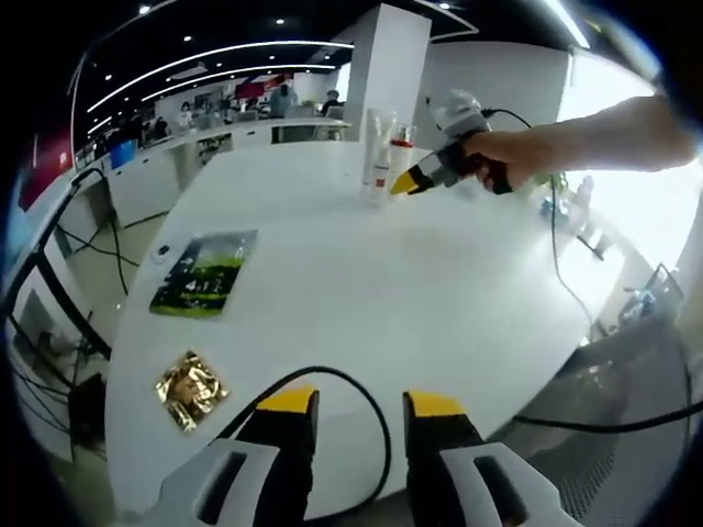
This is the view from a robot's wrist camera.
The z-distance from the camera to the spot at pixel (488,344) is 221 millimetres.
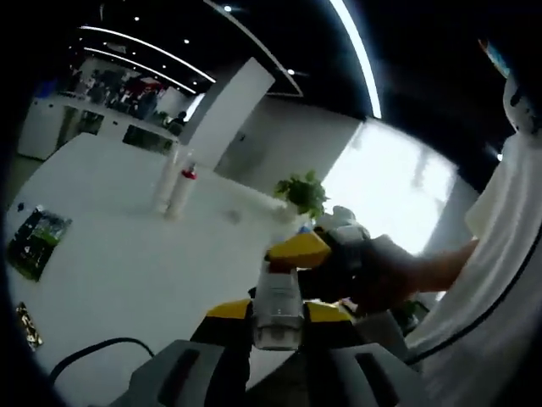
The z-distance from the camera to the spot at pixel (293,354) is 247 millimetres.
